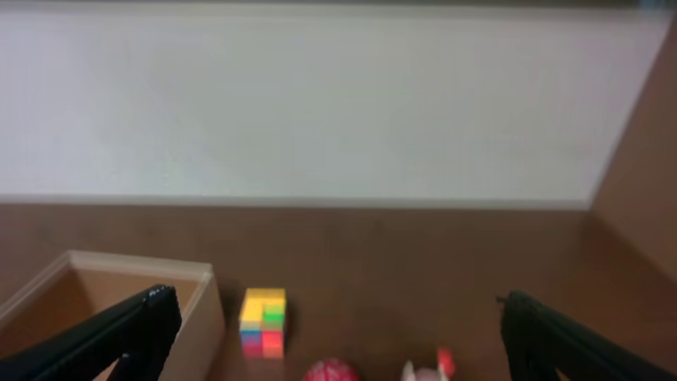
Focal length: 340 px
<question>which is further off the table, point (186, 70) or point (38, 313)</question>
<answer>point (186, 70)</answer>
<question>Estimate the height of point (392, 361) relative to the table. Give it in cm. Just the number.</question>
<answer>0.0</answer>
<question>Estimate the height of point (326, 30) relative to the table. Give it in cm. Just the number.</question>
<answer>32.7</answer>
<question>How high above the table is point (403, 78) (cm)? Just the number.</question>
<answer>25.5</answer>
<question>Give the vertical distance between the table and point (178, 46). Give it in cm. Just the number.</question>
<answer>29.9</answer>
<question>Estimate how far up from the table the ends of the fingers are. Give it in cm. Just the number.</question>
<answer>30.3</answer>
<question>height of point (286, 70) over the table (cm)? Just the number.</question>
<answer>26.4</answer>
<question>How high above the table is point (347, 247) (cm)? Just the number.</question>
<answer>0.0</answer>
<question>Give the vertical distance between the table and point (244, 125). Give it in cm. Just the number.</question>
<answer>16.4</answer>
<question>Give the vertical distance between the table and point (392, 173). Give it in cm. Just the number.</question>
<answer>7.0</answer>
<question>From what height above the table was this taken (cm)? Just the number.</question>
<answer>38.1</answer>
